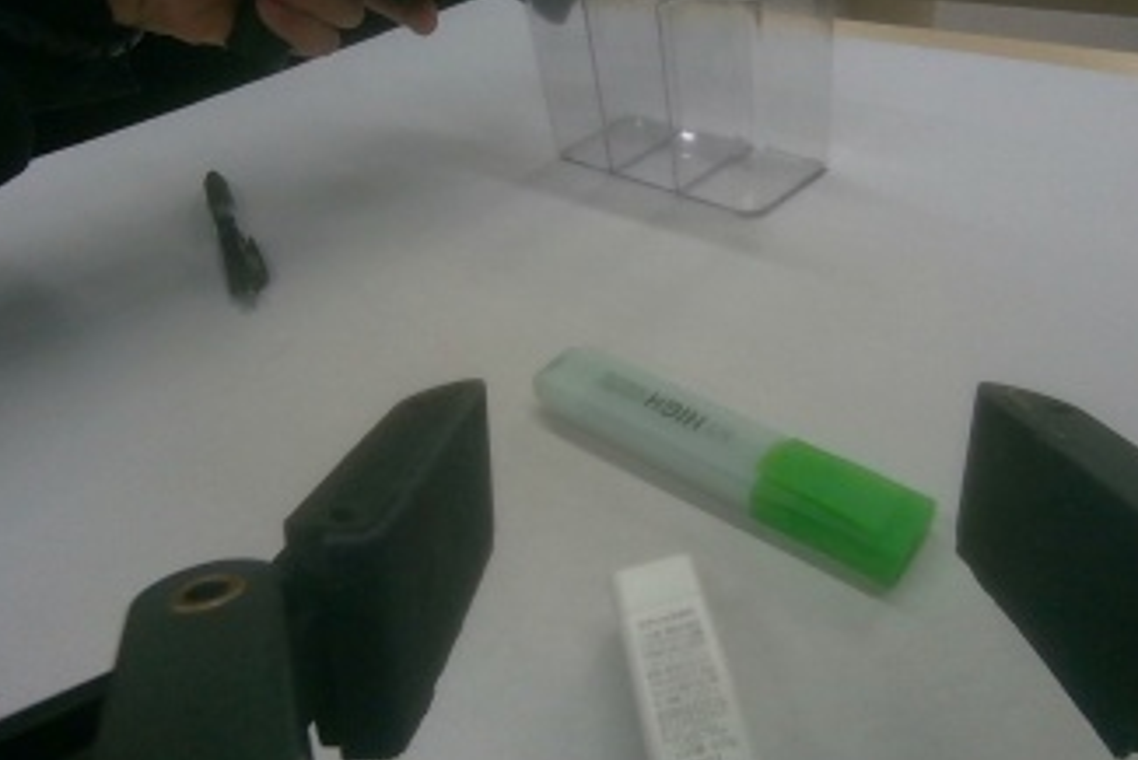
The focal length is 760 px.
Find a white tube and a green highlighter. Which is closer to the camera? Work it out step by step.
White tube: pixel (681, 677), depth ≈ 14.5 cm
Green highlighter: pixel (730, 467), depth ≈ 19.7 cm
Depths: 14.5 < 19.7
Closer: white tube
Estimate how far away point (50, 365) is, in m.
0.288
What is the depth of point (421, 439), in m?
0.082
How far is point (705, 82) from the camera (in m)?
0.291
